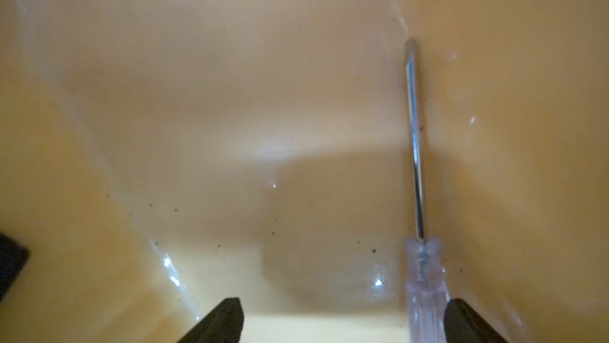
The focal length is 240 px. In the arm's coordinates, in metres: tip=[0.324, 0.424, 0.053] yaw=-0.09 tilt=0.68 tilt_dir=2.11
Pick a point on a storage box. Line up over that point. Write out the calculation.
Storage box: at (142, 112)
Spot straight below the gripper: (360, 288)
Gap right in the image ≈ -0.071 m
Gap up in the image ≈ 0.075 m
Image right, in the arm's axes = (cos(yaw), sin(yaw)) = (cos(-0.09), sin(-0.09)) = (0.996, -0.090)
Image up, in the arm's axes = (-sin(yaw), cos(yaw)) = (0.090, 0.996)
Move = gap right × image right + gap up × image up = -0.071 × (0.996, -0.090) + 0.075 × (0.090, 0.996) = (-0.064, 0.081) m
New position = tip + move = (0.324, 0.424) + (-0.064, 0.081) = (0.260, 0.505) m
Distance to move = √((-0.064)² + 0.081²) = 0.103 m
Already lined up (within 0.02 m)? 0.103 ≥ 0.02, so no
